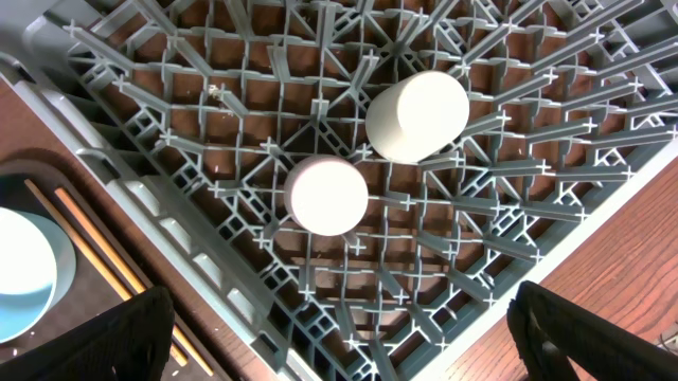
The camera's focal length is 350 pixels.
Operator: What's the grasp width for the white cup at column 417, row 112? Report lengths in mm.
Robot: Approx. 61mm
Operator: What does the white cup at column 417, row 112 measure lengthwise? Report lengths in mm.
Robot: Approx. 90mm
